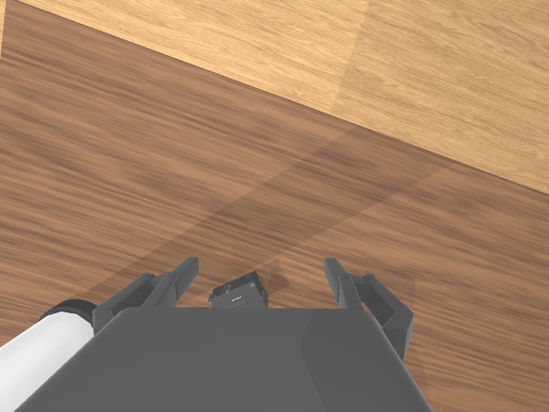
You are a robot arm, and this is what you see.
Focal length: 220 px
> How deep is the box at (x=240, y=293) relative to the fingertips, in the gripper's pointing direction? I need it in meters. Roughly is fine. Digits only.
0.10
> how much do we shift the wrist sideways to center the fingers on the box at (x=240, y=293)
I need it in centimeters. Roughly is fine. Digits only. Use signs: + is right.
-3
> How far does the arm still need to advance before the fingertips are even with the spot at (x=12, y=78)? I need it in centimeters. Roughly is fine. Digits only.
13
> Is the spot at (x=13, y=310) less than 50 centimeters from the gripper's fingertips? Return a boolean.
true
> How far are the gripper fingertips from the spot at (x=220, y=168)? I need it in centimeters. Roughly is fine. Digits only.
16
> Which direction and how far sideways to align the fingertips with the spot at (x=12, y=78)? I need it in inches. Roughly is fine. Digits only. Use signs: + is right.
-12
